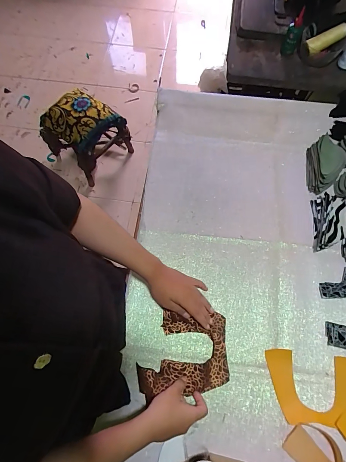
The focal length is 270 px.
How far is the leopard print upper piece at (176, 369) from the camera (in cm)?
51.1
